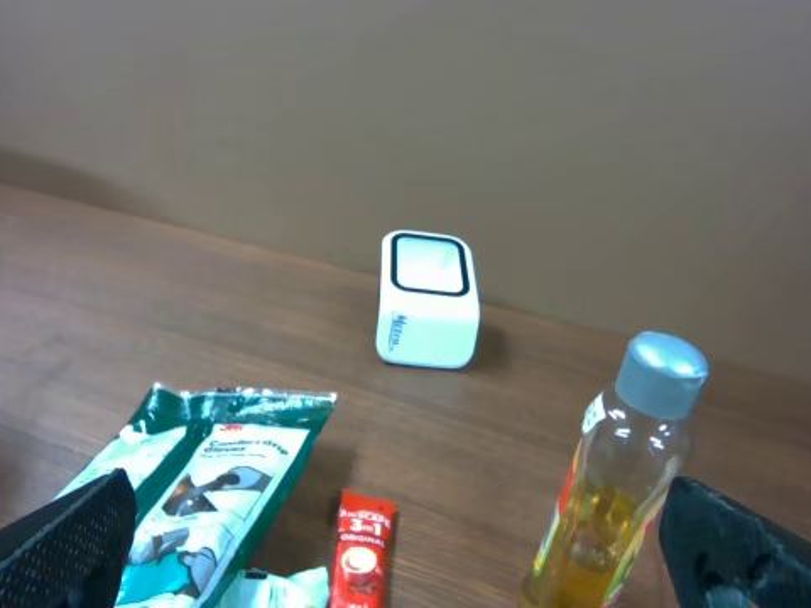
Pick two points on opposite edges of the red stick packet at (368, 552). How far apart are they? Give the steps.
Real size ≈ 2.7 cm
Endpoints: (337, 548), (387, 555)
Apparent size = √((387 − 337)² + (555 − 548)²) = 50 px
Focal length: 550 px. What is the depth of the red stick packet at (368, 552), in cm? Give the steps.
Distance = focal length × real size / apparent size = 550 × 2.7 / 50 = 29.7 cm
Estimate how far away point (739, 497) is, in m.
0.390
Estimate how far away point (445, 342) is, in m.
0.486
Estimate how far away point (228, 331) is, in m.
0.499
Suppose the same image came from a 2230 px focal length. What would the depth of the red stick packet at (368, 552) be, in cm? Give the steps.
Distance = focal length × real size / apparent size = 2230 × 2.7 / 50 = 120.4 cm
